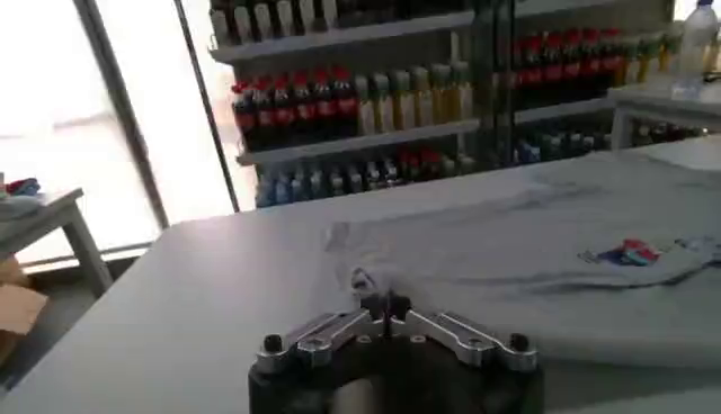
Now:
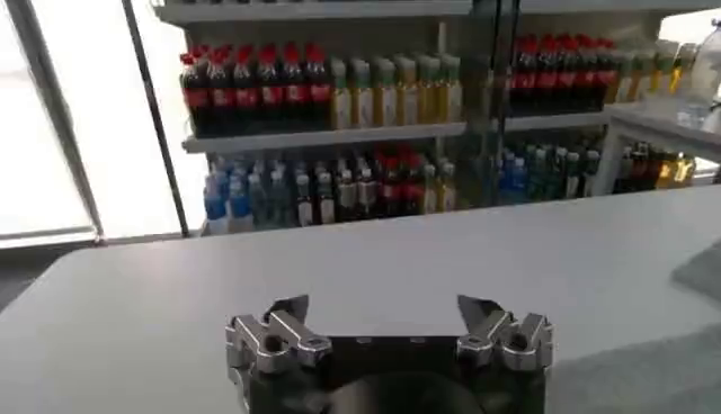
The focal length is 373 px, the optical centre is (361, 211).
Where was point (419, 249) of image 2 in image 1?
[410, 203]
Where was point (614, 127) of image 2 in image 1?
[621, 109]
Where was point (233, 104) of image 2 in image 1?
[275, 122]
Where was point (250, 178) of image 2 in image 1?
[293, 184]
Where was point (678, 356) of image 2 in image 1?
[569, 243]
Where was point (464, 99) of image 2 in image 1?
[475, 98]
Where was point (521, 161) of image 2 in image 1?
[537, 150]
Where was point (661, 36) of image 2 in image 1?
[676, 17]
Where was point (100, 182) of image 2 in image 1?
[170, 201]
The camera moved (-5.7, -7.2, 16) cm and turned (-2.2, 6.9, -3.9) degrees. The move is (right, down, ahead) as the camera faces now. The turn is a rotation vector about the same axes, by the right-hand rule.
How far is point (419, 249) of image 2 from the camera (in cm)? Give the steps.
In image 1: (410, 203)
Lens distortion: small
Without the rotation = (410, 203) rotated by (2.2, -6.9, 3.9) degrees = (366, 191)
Shift in y = 191 - 249 = -58 px
Pixels from centre = 191 - 211 = -20 px
Depth = (focal length · move down - pixels from centre · move ahead) / shift = (373 · (-7.2) - (-20) · 16) / (-58) = (-2685.6 - (-320)) / (-58) = -2365.6 / (-58) = 40.8 cm
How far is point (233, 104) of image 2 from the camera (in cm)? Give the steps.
In image 1: (275, 122)
Lens distortion: small
Without the rotation = (275, 122) rotated by (2.2, -6.9, 3.9) degrees = (232, 96)
Shift in y = 96 - 104 = -8 px, too small to triangulate
Depth by eye ≈ 109.5 cm
